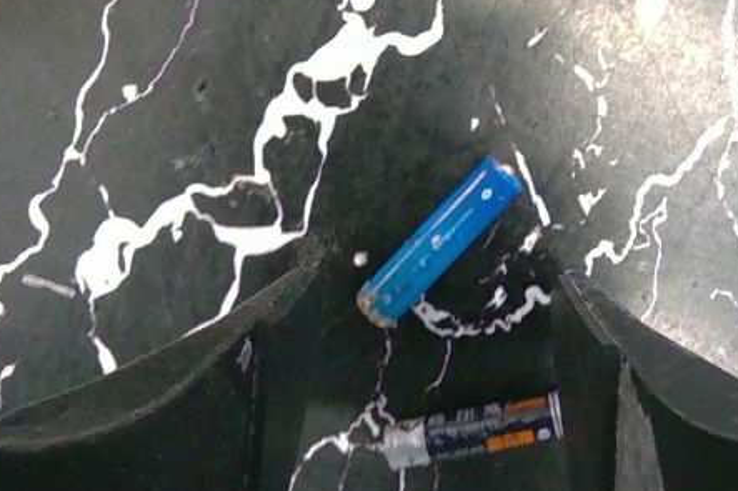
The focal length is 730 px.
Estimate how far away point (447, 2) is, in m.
0.149
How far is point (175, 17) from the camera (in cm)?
15.2
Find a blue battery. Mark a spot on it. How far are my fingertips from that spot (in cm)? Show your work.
Where the fingertips would meet: at (431, 287), depth ≈ 14.9 cm
Blue battery: at (442, 240), depth ≈ 14.9 cm
Ahead = object depth − fingertip depth = 14.9 − 14.9 = 0.0 cm
Right of the fingertips ≈ 0.2 cm
Down from the fingertips ≈ -1.0 cm
Straight-line distance = √(ahead² + right² + down²) = √(0.0² + 0.2² + (-1.0)²) = 1.0 cm
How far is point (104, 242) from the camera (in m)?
0.163
